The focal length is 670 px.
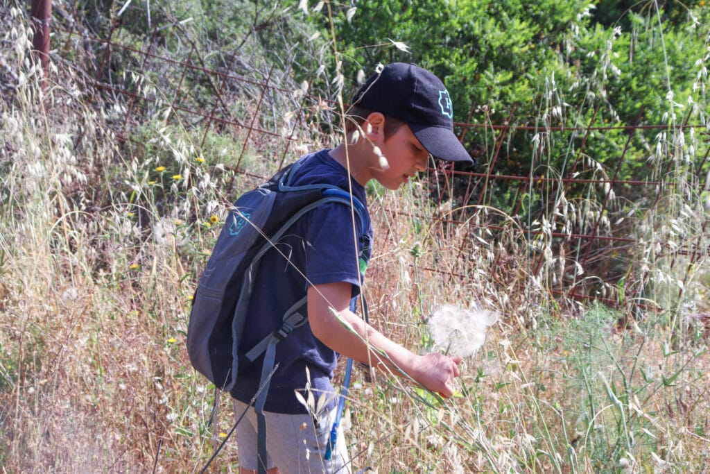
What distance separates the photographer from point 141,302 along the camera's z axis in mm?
2986

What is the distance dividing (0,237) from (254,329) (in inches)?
72.7

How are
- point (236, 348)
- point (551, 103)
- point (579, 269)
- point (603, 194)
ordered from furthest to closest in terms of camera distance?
point (603, 194) > point (551, 103) > point (579, 269) > point (236, 348)

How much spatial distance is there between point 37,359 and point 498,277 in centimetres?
201

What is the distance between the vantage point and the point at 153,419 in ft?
7.74

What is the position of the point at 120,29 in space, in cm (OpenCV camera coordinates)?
(-196, -174, 565)

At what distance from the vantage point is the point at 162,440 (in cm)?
223

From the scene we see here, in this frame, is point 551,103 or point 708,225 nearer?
point 708,225

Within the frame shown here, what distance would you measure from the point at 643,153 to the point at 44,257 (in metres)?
3.90

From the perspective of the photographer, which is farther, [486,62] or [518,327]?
[486,62]

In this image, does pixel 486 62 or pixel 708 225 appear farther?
pixel 486 62

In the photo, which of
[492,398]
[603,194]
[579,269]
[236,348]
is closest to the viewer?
[236,348]

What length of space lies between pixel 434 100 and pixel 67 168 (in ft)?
7.64

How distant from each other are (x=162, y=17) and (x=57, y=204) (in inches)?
101

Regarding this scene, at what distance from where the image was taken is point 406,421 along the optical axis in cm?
212

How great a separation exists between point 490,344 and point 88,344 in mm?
1559

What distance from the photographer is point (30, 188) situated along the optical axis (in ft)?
10.1

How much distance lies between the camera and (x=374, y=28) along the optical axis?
5.50m

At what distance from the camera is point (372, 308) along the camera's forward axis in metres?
2.51

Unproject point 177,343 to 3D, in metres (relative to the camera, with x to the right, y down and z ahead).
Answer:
(-0.70, 0.42, 2.67)

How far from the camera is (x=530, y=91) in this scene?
520cm

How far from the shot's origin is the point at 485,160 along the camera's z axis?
556 centimetres

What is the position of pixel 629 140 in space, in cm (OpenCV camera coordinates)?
(135, -48, 333)
